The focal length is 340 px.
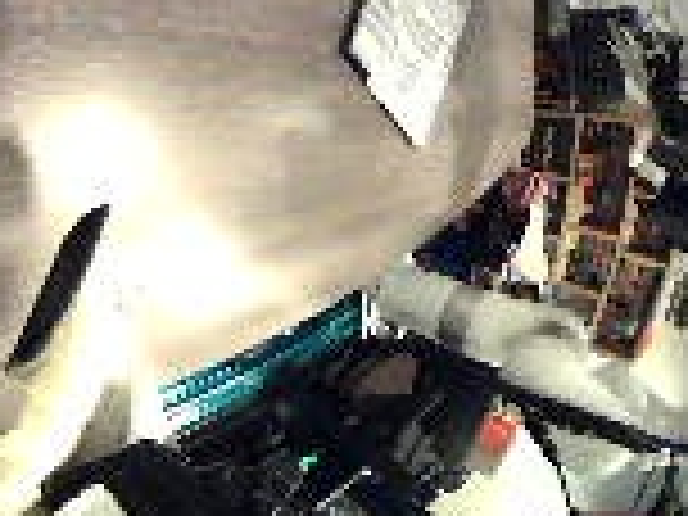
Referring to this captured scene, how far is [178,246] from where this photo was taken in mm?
198

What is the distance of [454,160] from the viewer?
471 millimetres

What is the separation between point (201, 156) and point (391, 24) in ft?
0.69

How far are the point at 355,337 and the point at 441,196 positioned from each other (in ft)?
0.84

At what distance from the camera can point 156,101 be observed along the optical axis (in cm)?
15.5

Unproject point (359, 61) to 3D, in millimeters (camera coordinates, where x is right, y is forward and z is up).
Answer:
(20, 253, 156)

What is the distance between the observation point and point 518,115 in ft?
2.31

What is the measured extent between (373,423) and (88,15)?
54.9cm

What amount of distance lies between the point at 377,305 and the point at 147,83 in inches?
18.37

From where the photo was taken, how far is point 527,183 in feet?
5.59

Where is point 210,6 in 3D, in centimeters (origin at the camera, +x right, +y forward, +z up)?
(-7.2, 15.7, 14.9)

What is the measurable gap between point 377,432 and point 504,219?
161.5 centimetres

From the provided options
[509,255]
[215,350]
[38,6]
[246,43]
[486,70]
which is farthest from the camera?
[509,255]

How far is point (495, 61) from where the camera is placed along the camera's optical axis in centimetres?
53.2

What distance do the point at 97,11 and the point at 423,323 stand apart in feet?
1.67

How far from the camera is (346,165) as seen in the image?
295 millimetres

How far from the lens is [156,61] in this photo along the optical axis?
14.6cm

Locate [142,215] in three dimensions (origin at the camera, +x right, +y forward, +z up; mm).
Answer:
(-114, 172, 21)

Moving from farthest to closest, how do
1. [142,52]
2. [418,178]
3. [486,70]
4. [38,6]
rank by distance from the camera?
[486,70], [418,178], [142,52], [38,6]

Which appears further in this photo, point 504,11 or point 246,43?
point 504,11

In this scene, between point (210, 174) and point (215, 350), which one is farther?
point (215, 350)

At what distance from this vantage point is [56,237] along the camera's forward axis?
0.14m

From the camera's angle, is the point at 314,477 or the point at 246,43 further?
the point at 314,477
